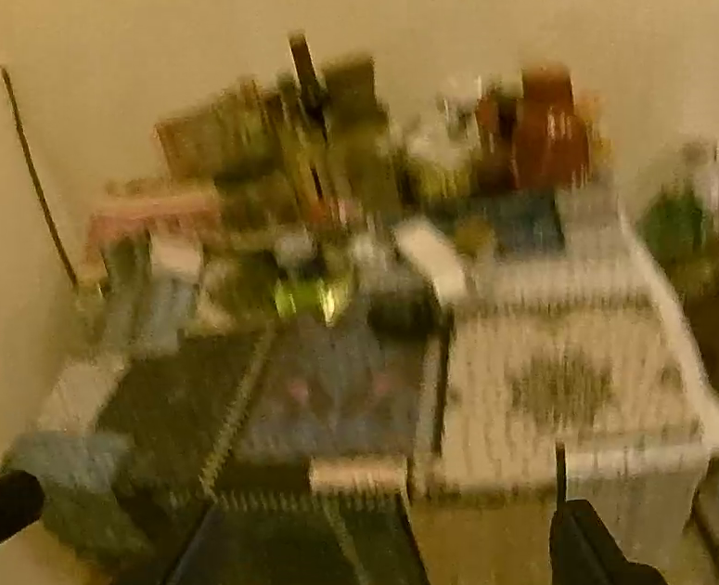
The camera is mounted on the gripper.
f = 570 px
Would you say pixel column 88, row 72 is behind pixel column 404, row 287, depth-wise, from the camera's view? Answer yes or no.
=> Yes
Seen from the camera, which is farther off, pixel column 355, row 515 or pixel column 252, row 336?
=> Pixel column 252, row 336
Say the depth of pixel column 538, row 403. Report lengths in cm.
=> 45.1 centimeters
